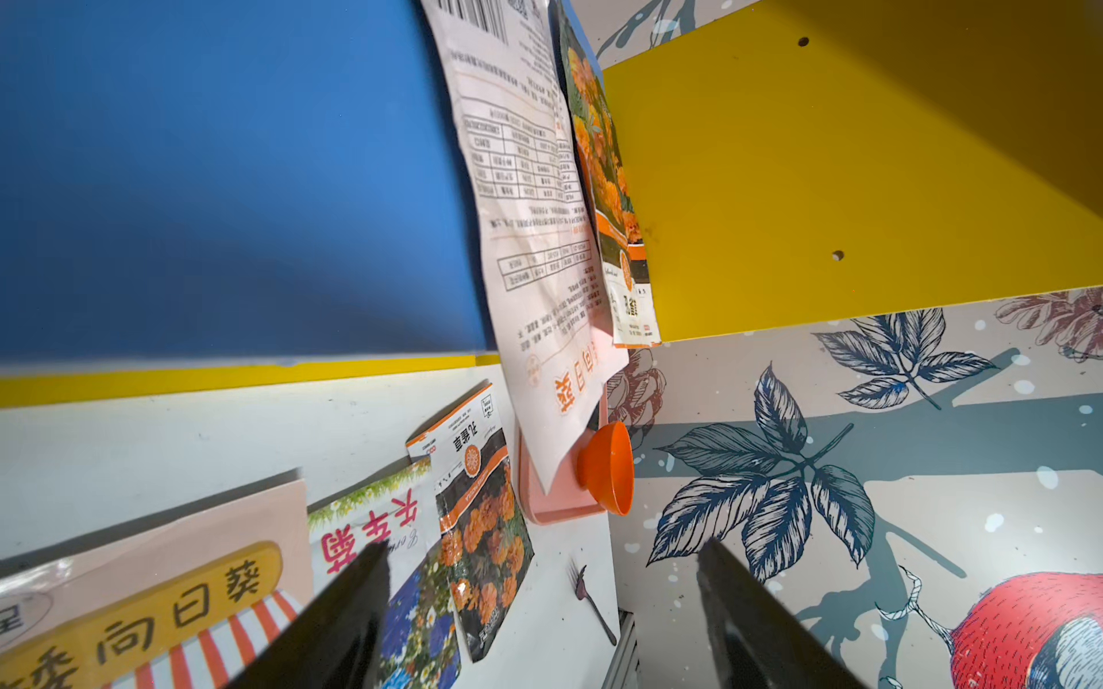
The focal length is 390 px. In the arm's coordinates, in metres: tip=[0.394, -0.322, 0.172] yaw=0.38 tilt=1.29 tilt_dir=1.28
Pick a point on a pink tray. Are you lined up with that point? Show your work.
Pink tray: at (569, 503)
Spot straight below the gripper: (199, 536)
Gap right in the image ~ 0.386 m
Gap up in the image ~ 0.010 m
Image right, in the arm's axes = (cos(yaw), sin(yaw)) = (cos(0.38), sin(0.38)) = (0.929, 0.371)
Image up, in the arm's axes = (-sin(yaw), cos(yaw)) = (-0.371, 0.929)
Move = gap right * image right + gap up * image up = 0.386 * (0.929, 0.371) + 0.010 * (-0.371, 0.929) = (0.355, 0.152) m
New position = tip + move = (0.394, -0.322) + (0.355, 0.152) = (0.749, -0.170) m
Distance to move = sqrt(0.355**2 + 0.152**2) = 0.386 m
Lined up (within 0.02 m)? 0.386 >= 0.02, so no
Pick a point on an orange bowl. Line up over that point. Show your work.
Orange bowl: at (603, 469)
Spot straight below the gripper: (199, 536)
Gap right in the image ~ 0.391 m
Gap up in the image ~ 0.047 m
Image right, in the arm's axes = (cos(yaw), sin(yaw)) = (cos(0.38), sin(0.38)) = (0.929, 0.371)
Image up, in the arm's axes = (-sin(yaw), cos(yaw)) = (-0.371, 0.929)
Move = gap right * image right + gap up * image up = 0.391 * (0.929, 0.371) + 0.047 * (-0.371, 0.929) = (0.346, 0.189) m
New position = tip + move = (0.394, -0.322) + (0.346, 0.189) = (0.740, -0.133) m
Distance to move = sqrt(0.346**2 + 0.189**2) = 0.394 m
Lined up before moving (within 0.02 m)? 0.394 >= 0.02, so no
